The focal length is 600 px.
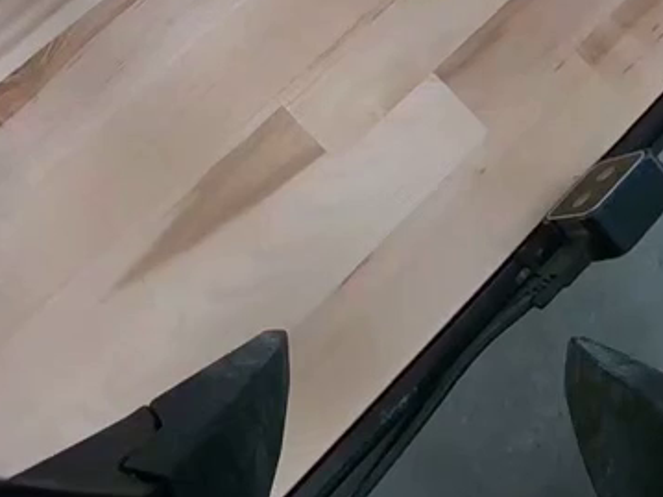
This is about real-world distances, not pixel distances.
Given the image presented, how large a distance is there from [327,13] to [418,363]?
18.1cm

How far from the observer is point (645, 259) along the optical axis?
1.242 m

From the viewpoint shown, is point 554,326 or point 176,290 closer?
point 176,290

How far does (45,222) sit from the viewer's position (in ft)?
0.929

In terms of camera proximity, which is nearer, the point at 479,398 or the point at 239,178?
the point at 239,178

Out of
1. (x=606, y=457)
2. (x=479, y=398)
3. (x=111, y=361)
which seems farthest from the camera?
(x=479, y=398)

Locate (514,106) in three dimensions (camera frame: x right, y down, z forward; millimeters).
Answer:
(97, -75, 310)

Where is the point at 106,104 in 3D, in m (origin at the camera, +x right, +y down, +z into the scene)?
(-0.105, -0.068, 0.291)

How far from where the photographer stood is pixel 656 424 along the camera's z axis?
0.242 feet

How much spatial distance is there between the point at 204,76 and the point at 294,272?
0.342 feet

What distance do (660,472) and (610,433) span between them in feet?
0.042

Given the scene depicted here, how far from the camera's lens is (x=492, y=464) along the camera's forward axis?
1.164 meters

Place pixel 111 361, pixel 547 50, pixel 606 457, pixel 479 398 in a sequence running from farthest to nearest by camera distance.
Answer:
1. pixel 479 398
2. pixel 547 50
3. pixel 111 361
4. pixel 606 457

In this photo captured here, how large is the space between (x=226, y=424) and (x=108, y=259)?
0.228 m

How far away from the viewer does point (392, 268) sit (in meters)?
0.295

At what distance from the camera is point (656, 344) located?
4.016 feet

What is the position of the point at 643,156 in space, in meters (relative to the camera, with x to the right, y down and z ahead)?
(0.140, -0.041, 0.257)

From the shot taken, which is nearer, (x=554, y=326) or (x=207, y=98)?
(x=207, y=98)

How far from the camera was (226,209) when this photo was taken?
0.291 metres

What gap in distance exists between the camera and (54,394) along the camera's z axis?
0.276 meters

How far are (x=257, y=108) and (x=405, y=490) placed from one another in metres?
1.017

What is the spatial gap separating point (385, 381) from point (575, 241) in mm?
112

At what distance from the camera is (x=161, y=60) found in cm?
29.6
